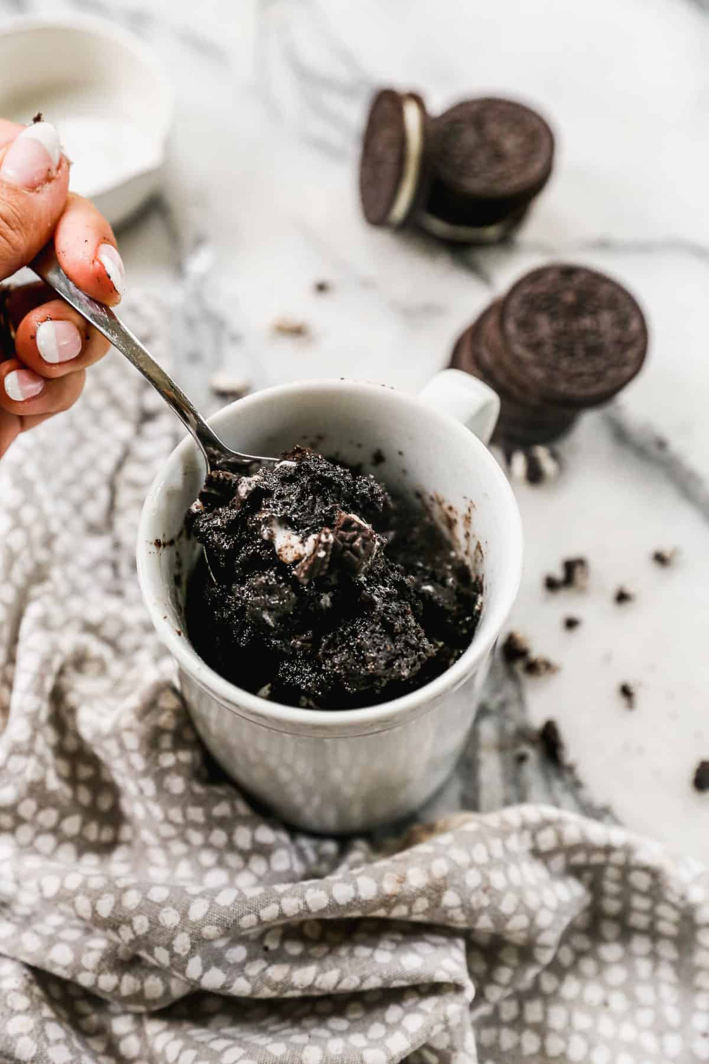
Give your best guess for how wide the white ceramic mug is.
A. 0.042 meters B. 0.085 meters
B
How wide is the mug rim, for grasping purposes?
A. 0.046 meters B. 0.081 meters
B
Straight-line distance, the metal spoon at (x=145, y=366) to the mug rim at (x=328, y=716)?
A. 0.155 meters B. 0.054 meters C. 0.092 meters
C
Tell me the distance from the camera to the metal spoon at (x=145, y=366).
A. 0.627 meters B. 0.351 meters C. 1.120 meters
B
